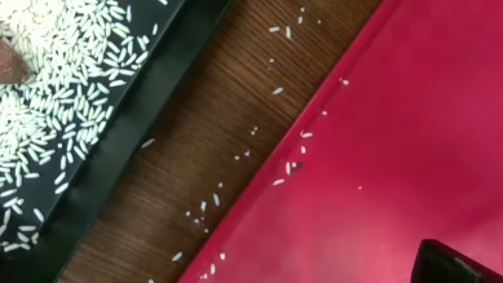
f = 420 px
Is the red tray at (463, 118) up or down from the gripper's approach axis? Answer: down
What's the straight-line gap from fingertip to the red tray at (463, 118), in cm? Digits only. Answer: 21.0
